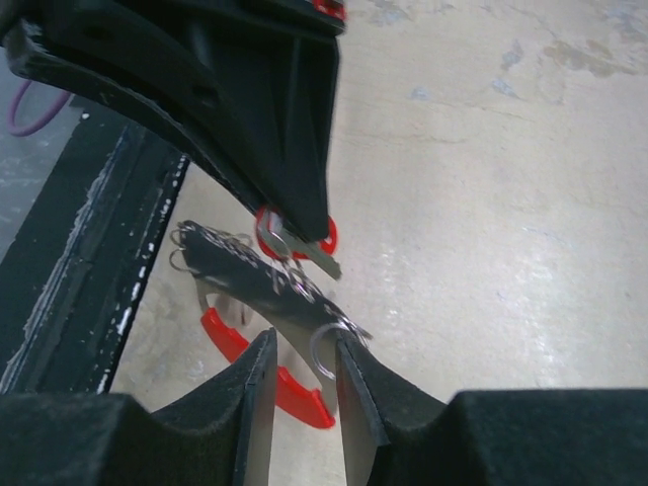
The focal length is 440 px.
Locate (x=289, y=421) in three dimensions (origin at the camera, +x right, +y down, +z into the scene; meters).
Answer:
(-0.020, 0.103, 0.252)

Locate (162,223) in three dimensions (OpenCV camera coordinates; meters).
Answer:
(-0.122, -0.015, 0.329)

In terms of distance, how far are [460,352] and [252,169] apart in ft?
0.59

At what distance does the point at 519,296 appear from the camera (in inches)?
11.04

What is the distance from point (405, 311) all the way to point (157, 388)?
0.16 meters

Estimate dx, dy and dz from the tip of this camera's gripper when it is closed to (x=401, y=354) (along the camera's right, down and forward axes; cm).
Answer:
(5.3, 4.0, 12.0)

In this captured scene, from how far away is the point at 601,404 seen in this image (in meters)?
0.03

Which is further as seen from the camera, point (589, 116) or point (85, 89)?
point (589, 116)

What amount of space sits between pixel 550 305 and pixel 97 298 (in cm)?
29.8

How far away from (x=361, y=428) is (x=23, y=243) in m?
0.34

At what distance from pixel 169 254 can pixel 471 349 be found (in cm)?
21.4

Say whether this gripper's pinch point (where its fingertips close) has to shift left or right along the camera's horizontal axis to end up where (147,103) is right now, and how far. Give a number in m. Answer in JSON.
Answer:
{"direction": "left", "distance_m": 0.052}

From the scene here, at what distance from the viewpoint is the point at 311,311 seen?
18.3 cm

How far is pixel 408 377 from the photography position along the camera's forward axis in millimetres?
260

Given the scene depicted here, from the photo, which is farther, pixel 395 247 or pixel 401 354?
pixel 395 247

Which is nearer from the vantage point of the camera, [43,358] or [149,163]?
[43,358]

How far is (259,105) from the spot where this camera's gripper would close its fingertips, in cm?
7.9

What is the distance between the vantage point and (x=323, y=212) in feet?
0.60

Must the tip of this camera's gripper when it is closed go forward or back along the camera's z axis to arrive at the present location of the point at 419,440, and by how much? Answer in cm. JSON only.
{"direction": "back", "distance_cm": 10.3}

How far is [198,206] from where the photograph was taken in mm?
335

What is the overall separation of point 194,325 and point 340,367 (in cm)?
19.5

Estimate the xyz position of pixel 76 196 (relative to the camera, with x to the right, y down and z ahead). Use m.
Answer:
(-0.195, -0.036, 0.339)

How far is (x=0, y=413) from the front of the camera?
32 mm

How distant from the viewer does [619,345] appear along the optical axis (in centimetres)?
26.1

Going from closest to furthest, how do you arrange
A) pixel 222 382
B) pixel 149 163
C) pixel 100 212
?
1. pixel 222 382
2. pixel 100 212
3. pixel 149 163

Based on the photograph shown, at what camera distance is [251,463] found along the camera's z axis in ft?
0.25

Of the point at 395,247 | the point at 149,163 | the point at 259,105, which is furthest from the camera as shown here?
the point at 149,163
